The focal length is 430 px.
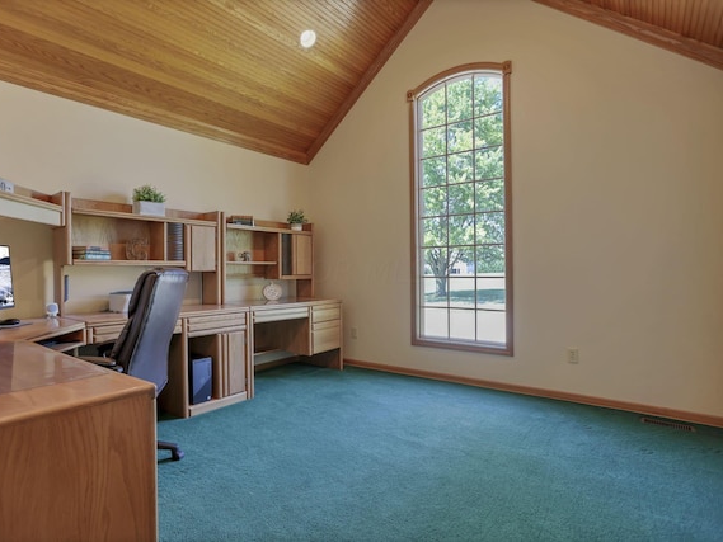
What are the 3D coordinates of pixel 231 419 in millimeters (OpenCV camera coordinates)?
(-961, 1099, 3164)

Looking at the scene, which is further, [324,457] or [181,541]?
[324,457]

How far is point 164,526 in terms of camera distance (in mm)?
1820

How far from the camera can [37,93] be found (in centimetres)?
313

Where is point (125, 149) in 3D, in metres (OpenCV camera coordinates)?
(-2.03, -1.05, 3.64)

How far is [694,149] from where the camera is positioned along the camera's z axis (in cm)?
316

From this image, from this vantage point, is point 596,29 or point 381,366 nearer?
point 596,29

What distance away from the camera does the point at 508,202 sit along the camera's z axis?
391 cm

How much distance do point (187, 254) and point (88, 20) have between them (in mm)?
1802

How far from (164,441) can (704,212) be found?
400cm

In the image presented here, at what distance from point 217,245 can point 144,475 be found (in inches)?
123

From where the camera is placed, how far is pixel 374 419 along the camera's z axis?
318cm

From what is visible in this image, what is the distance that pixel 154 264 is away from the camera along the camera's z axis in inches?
140

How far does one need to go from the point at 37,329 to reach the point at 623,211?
4.09m

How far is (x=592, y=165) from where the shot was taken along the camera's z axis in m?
3.53

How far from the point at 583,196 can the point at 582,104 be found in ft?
2.44

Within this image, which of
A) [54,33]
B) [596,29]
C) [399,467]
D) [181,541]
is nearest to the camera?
[181,541]

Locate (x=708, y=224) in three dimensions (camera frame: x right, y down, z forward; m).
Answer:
(2.43, -0.33, 3.12)

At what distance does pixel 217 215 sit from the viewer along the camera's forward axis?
3.96 meters

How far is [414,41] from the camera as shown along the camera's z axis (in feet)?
14.8

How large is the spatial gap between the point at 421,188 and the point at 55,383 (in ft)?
12.6

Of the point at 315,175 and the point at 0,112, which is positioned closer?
the point at 0,112

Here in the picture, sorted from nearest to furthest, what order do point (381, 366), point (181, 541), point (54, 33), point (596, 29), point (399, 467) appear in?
point (181, 541)
point (399, 467)
point (54, 33)
point (596, 29)
point (381, 366)
